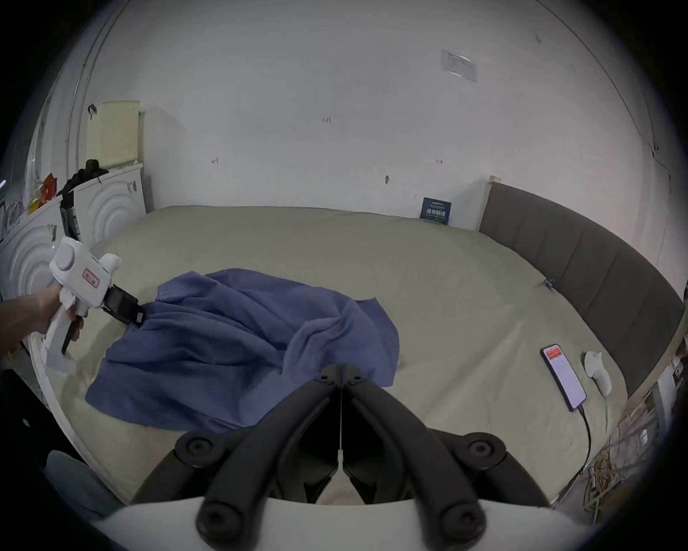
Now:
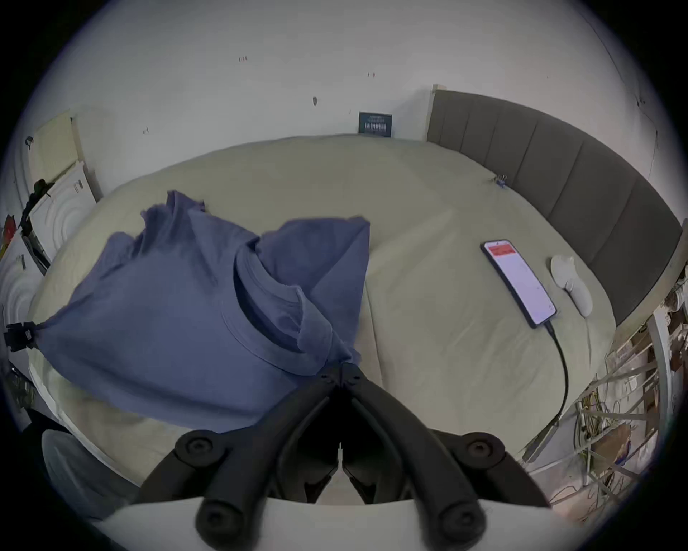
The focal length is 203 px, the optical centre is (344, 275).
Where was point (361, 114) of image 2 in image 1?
[425, 199]
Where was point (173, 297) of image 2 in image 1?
hidden
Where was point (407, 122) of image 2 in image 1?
[464, 211]
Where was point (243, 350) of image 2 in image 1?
hidden
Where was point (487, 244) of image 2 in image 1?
[545, 350]
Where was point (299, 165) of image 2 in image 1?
[390, 255]
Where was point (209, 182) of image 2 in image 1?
[299, 248]
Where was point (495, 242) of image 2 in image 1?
[550, 347]
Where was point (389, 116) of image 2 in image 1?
[449, 204]
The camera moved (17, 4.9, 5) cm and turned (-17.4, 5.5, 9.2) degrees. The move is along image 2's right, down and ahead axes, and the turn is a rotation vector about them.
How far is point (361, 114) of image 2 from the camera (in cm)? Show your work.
Match in image 1: (425, 199)
Lens distortion: too large to triangulate
Estimated depth ≈ 80.8 cm
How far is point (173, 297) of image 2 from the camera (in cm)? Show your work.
Match in image 1: hidden, so can't triangulate
Estimated depth ≈ 19.3 cm
